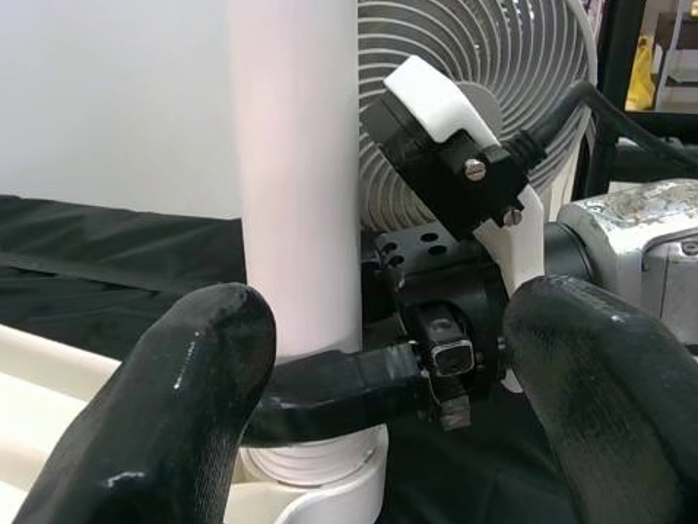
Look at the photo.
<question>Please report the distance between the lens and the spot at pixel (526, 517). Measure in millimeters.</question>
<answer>210 millimeters or so.</answer>
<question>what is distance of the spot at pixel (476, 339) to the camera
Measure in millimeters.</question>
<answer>That's 191 millimeters.</answer>
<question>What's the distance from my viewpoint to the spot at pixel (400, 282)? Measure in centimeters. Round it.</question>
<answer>20 centimeters.</answer>
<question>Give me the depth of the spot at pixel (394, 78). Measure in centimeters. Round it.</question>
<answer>19 centimeters from the camera.</answer>
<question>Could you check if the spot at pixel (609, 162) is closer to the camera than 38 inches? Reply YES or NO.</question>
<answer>YES.</answer>
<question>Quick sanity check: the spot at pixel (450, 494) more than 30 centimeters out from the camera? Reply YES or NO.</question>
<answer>NO.</answer>
